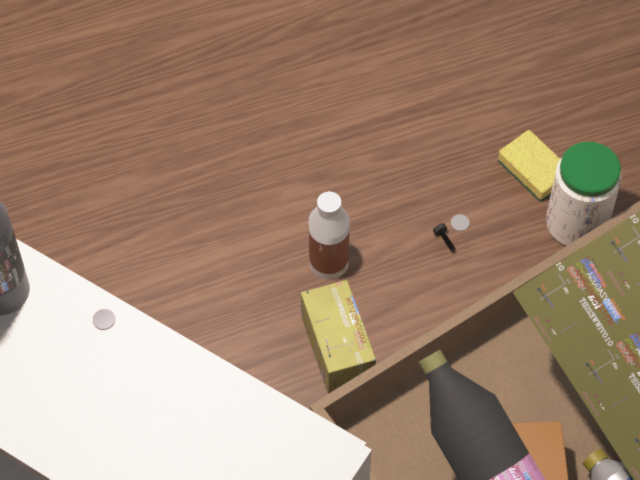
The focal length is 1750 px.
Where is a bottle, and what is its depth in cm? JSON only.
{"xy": [329, 237], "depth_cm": 222.8}
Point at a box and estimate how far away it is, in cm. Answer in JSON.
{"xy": [336, 334], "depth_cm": 220.3}
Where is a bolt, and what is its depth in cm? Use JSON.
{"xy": [441, 232], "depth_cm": 234.4}
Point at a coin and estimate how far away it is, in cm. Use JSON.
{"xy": [460, 222], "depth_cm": 236.4}
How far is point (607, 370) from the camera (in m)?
2.068
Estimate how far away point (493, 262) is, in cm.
233.5
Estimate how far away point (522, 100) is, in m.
2.466
